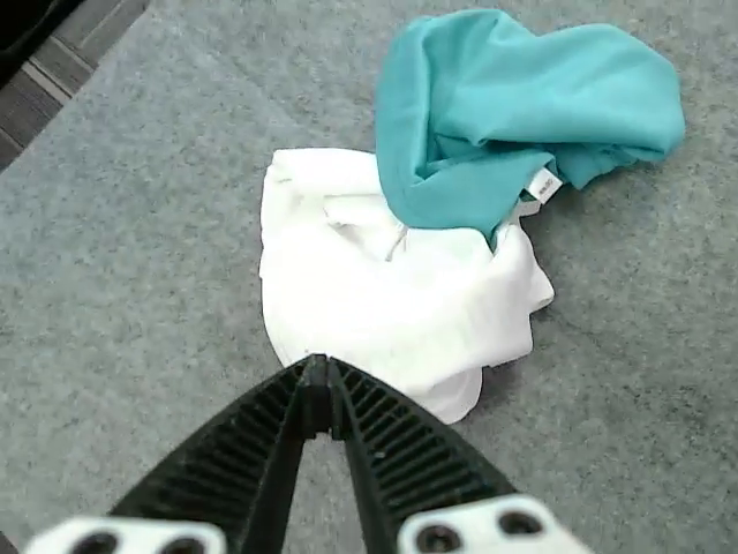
### How far from the camera would you say the white shirt near <381, 312> is? No need to be exact.
26 cm

### How far is the teal shirt near <518, 104> from point <236, 167>? No need to be exact.
17 cm

### How far does the white shirt near <381, 312> sit from point <279, 436>? No need to be exact.
16 cm

### Given the teal shirt near <518, 104> and point <102, 122>, return the one closer to the camera.
The teal shirt near <518, 104>

### Find out if point <236, 167> is farther than 60 cm from the camera
No

### What's the camera's distance to point <279, 436>? No need to be exact.
10 cm

